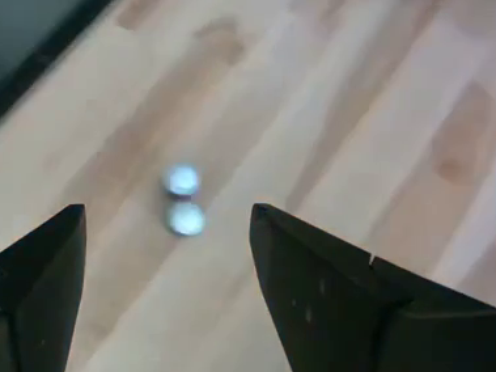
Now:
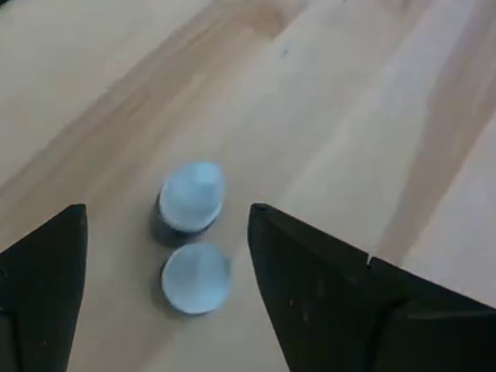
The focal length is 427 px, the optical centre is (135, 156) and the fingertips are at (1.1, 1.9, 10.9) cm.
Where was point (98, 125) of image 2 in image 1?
[128, 133]
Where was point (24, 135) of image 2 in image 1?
[85, 143]
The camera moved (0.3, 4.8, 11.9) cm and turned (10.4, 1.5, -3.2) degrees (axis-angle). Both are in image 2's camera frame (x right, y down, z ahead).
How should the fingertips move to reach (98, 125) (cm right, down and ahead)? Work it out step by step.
Match in image 1: (128, 133)
Lens distortion: small
With the camera's turn undone = (128, 133) rotated by (-10.4, -1.5, 3.2) degrees = (116, 210)
Parallax in y = 210 - 125 = 85 px
Pixels from centre = 210 - 156 = 54 px
Depth = (focal length * move down - pixels from centre * move ahead) / parallax = (427 * 4.8 - 54 * 11.9) / 85 = (2049.6 - 642.6) / 85 = 1407 / 85 = 16.6 cm
Right of the camera = (x - centre x) * depth / focal length = (98 - 135) * 16.6 / 427 = -1.4 cm
Down from the camera = (y - centre y) * depth / focal length = (125 - 156) * 16.6 / 427 = -1.2 cm
Offset = (right, down, depth) - fingertips = (-1.4, -1.2, 16.6) - (1.1, 1.9, 10.9) = (-2.5, -3.1, 5.7) cm
Would closing now pinch that exact spot? no
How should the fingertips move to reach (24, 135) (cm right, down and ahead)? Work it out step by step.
Match in image 1: (85, 143)
Lens distortion: small
With the camera's turn undone = (85, 143) rotated by (-10.4, -1.5, 3.2) degrees = (72, 218)
Parallax in y = 218 - 135 = 83 px
Pixels from centre = 218 - 156 = 62 px
Depth = (focal length * move down - pixels from centre * move ahead) / parallax = (427 * 4.8 - 62 * 11.9) / 83 = (2049.6 - 737.8) / 83 = 1311.8 / 83 = 15.8 cm
Right of the camera = (x - centre x) * depth / focal length = (24 - 135) * 15.8 / 427 = -4.1 cm
Down from the camera = (y - centre y) * depth / focal length = (135 - 156) * 15.8 / 427 = -0.8 cm
Offset = (right, down, depth) - fingertips = (-4.1, -0.8, 15.8) - (1.1, 1.9, 10.9) = (-5.2, -2.7, 4.9) cm
Would closing now pinch that exact spot? no
